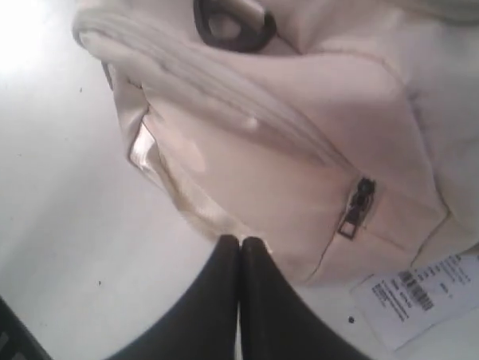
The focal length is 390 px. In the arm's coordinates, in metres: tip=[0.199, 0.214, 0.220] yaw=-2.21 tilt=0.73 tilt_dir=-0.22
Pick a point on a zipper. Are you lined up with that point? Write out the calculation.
Zipper: pixel (361, 202)
Going straight down, the gripper lands at: (322, 279)
Error right in the picture ≈ 0.034 m
Error up in the picture ≈ 0.046 m
Picture right, in the arm's axes = (cos(yaw), sin(yaw)) = (cos(-2.21), sin(-2.21)) = (-0.597, -0.803)
Picture up, in the arm's axes = (-sin(yaw), cos(yaw)) = (0.803, -0.597)
Move = error right × picture right + error up × picture up = 0.034 × (-0.597, -0.803) + 0.046 × (0.803, -0.597) = (0.017, -0.055) m
Target = tip + move = (0.199, 0.214) + (0.017, -0.055) = (0.216, 0.159) m
Length of the move = √(0.017² + (-0.055)²) = 0.058 m
Lined up (within 0.02 m)? 0.058 ≥ 0.02, so no
